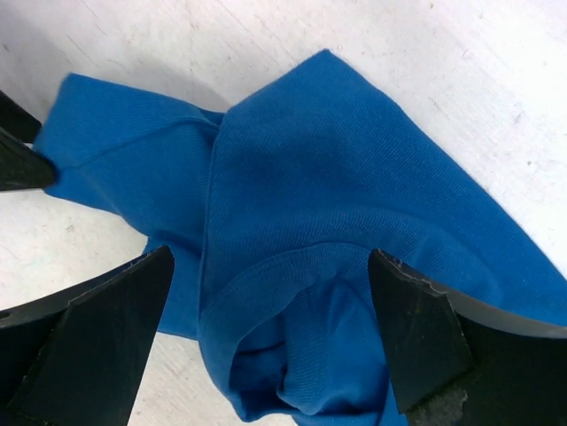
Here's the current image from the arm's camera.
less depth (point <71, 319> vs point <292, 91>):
point <71, 319>
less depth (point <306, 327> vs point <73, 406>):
point <73, 406>
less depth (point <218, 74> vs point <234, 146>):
point <234, 146>
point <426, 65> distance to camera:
19.9 centimetres
